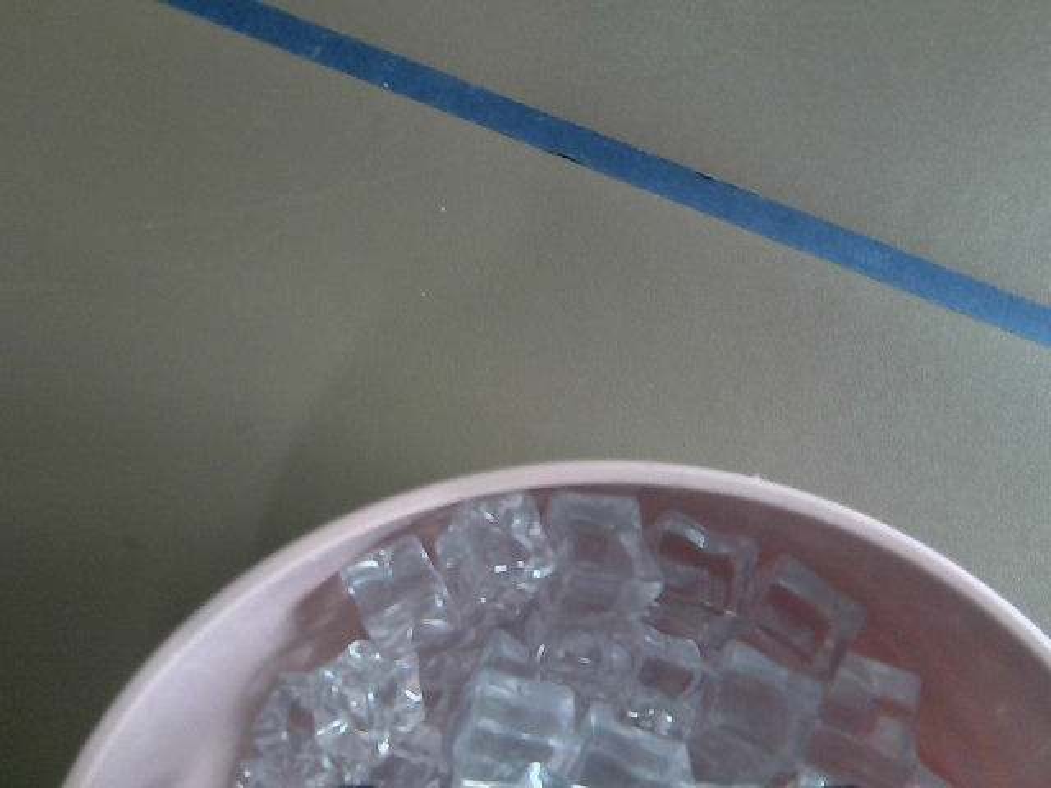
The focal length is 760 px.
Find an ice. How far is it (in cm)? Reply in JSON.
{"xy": [805, 623], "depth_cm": 17.0}
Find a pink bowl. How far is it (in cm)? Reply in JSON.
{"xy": [173, 729], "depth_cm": 14.6}
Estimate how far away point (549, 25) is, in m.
0.213
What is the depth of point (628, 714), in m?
0.168
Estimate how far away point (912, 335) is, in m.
0.214
